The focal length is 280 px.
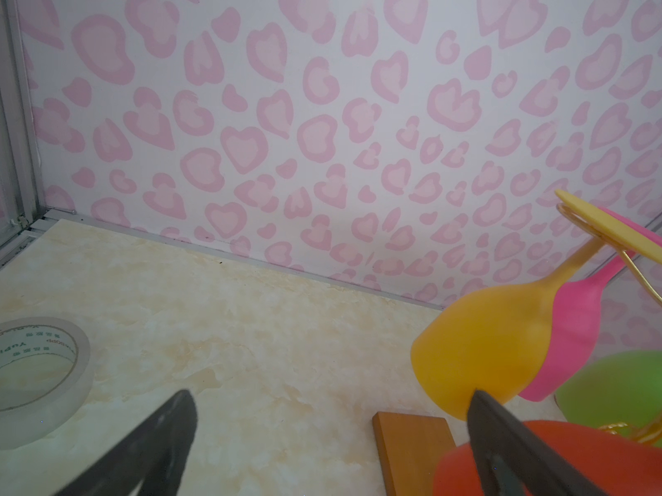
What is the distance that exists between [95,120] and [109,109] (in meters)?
0.027

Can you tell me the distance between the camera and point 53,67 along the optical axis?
1.189ft

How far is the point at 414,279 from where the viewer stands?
0.664 m

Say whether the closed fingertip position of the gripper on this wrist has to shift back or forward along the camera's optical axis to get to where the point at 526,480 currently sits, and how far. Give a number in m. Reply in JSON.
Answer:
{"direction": "back", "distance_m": 0.027}

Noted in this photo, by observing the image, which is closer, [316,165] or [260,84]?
[260,84]

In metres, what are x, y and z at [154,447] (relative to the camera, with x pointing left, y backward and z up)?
(0.047, -0.073, -0.050)

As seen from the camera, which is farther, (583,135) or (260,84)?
(583,135)

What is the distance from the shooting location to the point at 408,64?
0.420 m

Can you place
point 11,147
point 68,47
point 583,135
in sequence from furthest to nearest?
1. point 583,135
2. point 11,147
3. point 68,47

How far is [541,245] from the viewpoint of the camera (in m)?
0.658

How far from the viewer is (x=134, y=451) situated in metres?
0.068

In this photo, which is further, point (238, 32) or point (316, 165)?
point (316, 165)

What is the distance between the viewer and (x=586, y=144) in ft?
1.738

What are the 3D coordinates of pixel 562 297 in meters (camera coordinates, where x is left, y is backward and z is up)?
(-0.210, -0.253, -0.042)

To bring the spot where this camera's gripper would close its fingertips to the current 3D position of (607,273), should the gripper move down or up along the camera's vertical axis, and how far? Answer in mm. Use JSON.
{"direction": "up", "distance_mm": 30}

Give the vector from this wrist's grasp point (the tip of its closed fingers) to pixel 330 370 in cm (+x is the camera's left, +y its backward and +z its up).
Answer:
(0.0, -33.3, -12.6)

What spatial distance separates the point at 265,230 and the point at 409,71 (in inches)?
13.82

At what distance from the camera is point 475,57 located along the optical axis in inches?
16.83

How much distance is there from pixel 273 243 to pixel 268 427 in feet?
1.016

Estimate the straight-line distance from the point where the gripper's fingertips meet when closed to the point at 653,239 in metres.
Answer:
0.294

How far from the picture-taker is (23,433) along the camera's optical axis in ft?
0.774

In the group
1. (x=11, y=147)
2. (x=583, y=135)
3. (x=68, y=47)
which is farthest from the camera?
(x=583, y=135)

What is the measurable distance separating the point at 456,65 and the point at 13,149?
65.2 centimetres

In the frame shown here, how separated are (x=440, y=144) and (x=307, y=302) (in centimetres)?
35.8

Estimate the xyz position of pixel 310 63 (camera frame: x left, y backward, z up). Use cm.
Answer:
(3.0, -40.1, 24.9)

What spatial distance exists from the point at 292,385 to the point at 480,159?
490 mm

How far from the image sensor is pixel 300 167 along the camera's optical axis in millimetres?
482
